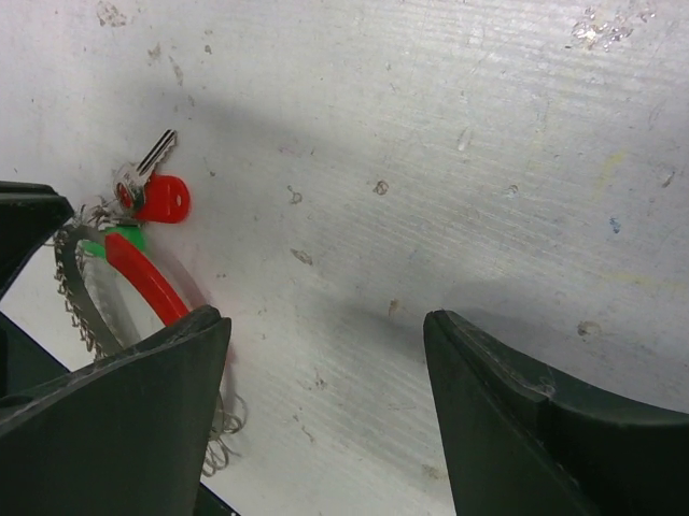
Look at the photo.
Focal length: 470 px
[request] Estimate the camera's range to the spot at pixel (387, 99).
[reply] 15.3 cm
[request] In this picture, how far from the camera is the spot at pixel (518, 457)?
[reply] 7.6 cm
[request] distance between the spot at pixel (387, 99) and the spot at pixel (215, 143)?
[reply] 8.1 cm
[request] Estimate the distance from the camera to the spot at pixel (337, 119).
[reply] 16.4 cm
